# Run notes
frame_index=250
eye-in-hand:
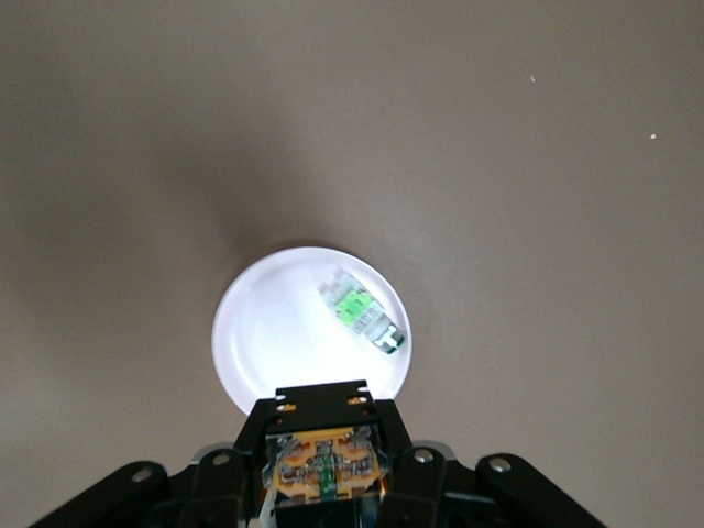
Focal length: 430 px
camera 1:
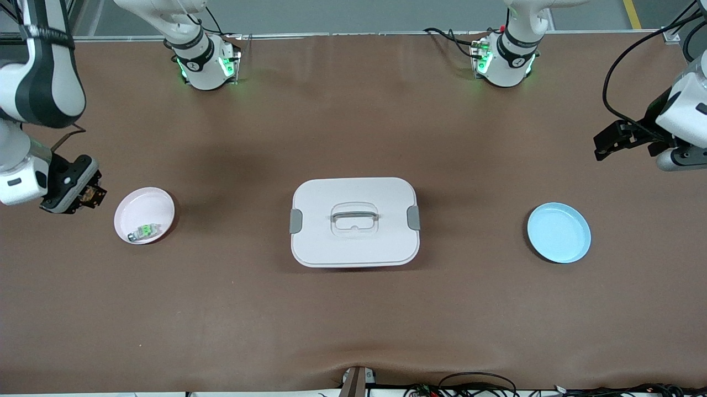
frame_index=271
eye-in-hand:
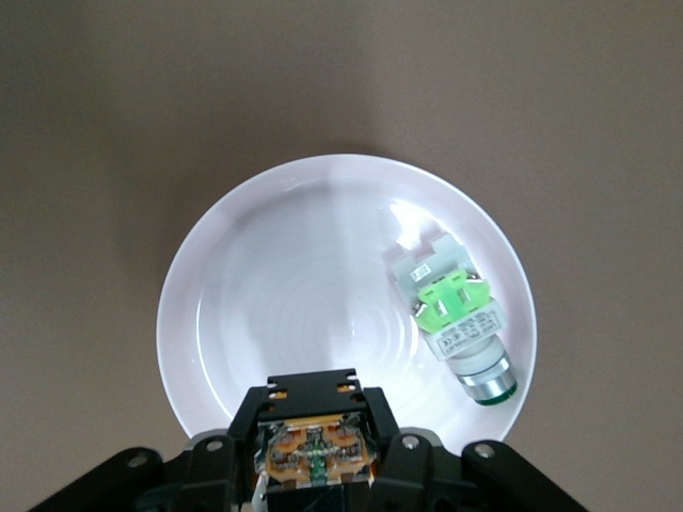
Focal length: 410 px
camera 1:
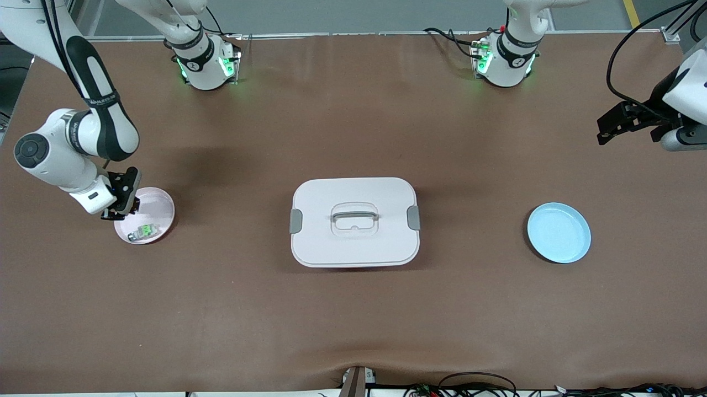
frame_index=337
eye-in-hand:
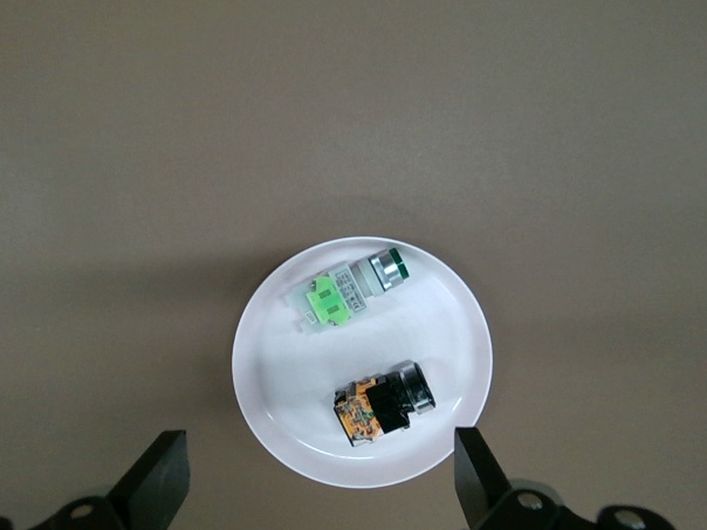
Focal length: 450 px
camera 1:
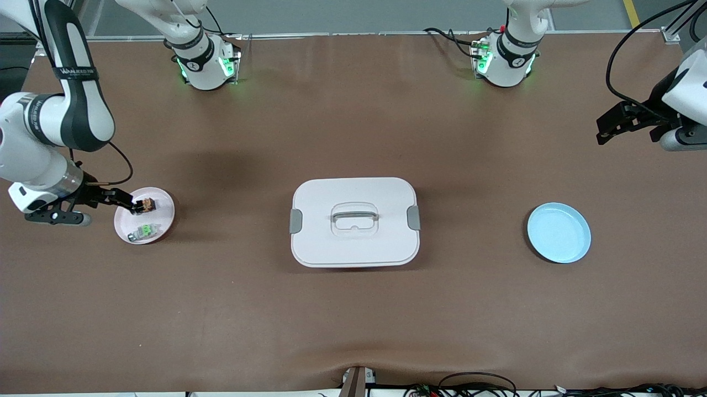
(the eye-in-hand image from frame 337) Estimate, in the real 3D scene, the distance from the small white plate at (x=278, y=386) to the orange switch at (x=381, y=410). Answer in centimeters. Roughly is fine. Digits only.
8
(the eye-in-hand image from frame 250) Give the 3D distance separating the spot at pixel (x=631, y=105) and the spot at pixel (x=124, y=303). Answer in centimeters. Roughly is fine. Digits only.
51
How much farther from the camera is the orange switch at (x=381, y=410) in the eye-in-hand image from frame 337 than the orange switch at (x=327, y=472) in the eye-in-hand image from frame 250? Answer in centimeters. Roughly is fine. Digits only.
18
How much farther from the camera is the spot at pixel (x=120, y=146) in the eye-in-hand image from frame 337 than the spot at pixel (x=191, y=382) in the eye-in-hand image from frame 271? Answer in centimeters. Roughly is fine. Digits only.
10
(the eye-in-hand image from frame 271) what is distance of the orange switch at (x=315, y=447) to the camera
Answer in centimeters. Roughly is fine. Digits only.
14
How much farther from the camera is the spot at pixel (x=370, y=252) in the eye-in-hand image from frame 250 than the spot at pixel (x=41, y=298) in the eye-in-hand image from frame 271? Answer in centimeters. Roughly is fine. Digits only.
19
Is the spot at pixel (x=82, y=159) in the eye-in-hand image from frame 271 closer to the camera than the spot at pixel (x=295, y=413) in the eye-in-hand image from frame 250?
Nope.
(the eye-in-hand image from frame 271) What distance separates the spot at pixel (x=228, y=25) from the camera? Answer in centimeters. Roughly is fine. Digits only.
20
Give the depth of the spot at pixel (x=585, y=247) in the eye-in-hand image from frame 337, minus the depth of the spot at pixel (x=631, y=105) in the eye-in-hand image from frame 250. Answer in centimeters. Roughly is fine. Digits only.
-6
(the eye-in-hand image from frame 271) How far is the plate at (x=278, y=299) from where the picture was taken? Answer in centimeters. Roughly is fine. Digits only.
21
